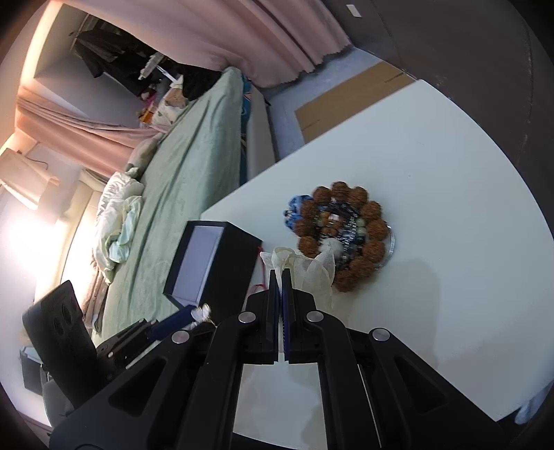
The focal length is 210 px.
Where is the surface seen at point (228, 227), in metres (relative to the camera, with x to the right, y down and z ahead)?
(-0.054, 0.006, 0.227)

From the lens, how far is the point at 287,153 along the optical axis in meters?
1.094

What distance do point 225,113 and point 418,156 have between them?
2.508ft

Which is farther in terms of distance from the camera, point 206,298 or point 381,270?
point 206,298

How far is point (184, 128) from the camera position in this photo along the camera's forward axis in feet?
3.408

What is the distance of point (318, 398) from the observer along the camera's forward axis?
13.8 cm

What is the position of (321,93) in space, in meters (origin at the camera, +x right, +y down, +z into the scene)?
(0.274, -0.798, 1.141)

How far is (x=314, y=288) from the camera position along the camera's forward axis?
0.141 m

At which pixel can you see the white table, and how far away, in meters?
[433,194], 0.152 meters

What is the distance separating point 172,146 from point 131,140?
3.330ft

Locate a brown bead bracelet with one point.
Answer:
(346, 228)

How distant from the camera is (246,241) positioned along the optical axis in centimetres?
24.7

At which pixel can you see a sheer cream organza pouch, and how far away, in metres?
[312,267], 0.144 metres

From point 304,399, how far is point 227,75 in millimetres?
1419

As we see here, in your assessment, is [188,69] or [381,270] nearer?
[381,270]

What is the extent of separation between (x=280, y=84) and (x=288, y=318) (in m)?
1.814

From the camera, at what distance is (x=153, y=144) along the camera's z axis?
4.944ft

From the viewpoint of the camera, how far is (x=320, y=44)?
1.103 meters

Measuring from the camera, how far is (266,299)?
9.9cm

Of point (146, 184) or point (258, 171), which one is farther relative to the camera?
point (146, 184)
